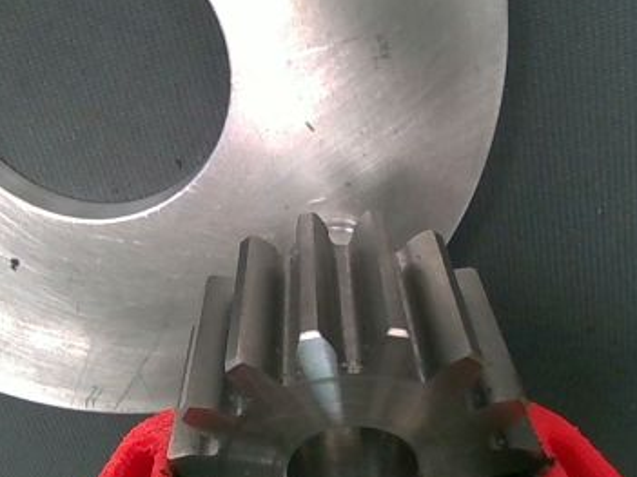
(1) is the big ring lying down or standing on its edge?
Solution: it's lying down flat.
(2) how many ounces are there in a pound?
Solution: there are 16 ounces in a pound.
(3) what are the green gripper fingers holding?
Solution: a toothed gear, but the fingers are red
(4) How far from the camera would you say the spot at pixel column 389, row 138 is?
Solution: Approximately 114 mm.
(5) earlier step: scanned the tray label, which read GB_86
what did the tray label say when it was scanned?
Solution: it read GB_86
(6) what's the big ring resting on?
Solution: it's on a dark surface with fine ridges.
